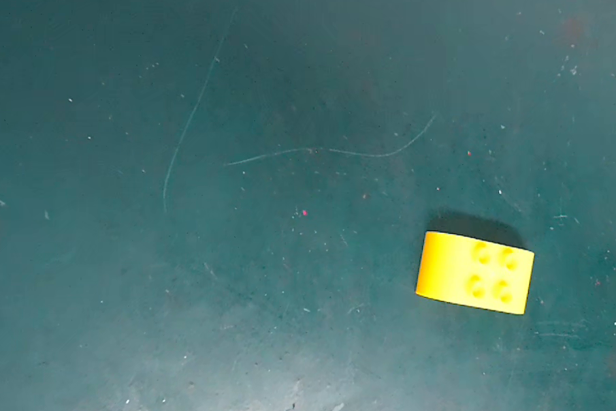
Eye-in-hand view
Q: Along its longest axis, how long is the yellow rounded brick at pixel (474, 272)? Tell me briefly.
A: Taking its longest dimension, the yellow rounded brick at pixel (474, 272) measures about 58 mm.
Q: Tell me the distance from the viewpoint to the yellow rounded brick at pixel (474, 272). Tell me briefly.
A: In camera coordinates, the yellow rounded brick at pixel (474, 272) has a depth of 231 mm.
